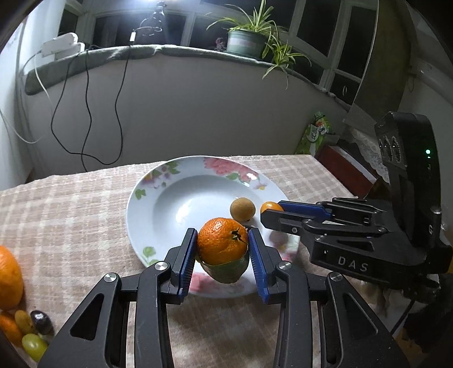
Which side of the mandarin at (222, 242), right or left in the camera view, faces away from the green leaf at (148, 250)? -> right
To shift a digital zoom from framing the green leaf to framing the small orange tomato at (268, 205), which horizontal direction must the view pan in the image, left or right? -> right
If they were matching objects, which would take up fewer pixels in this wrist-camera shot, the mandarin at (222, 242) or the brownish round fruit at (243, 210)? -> the brownish round fruit
